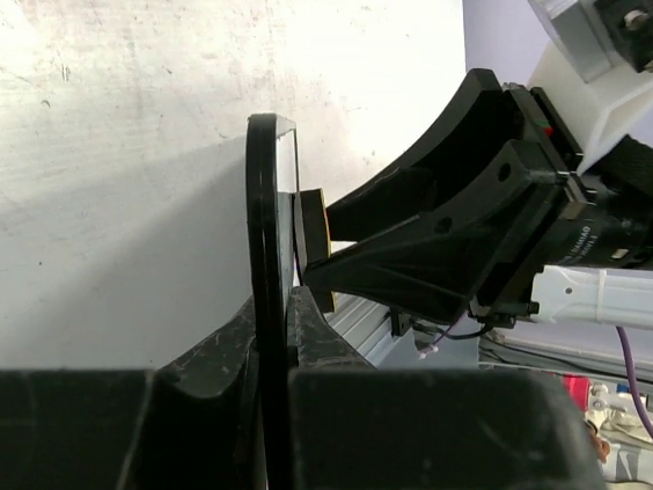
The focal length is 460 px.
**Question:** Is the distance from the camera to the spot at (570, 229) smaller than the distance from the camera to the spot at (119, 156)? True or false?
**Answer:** True.

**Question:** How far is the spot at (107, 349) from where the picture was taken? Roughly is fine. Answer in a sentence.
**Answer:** The spot at (107, 349) sits 26 centimetres from the camera.

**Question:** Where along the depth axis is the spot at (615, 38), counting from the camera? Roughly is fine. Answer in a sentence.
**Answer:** As far as I can tell, the spot at (615, 38) is 15 centimetres from the camera.

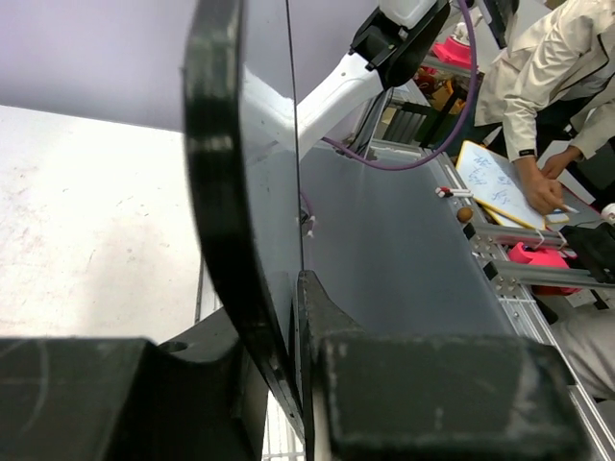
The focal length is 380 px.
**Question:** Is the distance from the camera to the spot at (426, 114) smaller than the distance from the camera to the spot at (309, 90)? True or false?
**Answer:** False.

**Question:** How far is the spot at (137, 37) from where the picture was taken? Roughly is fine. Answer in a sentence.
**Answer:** The spot at (137, 37) sits 70 centimetres from the camera.

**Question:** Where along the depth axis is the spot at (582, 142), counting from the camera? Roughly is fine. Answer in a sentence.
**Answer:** As far as I can tell, the spot at (582, 142) is 126 centimetres from the camera.

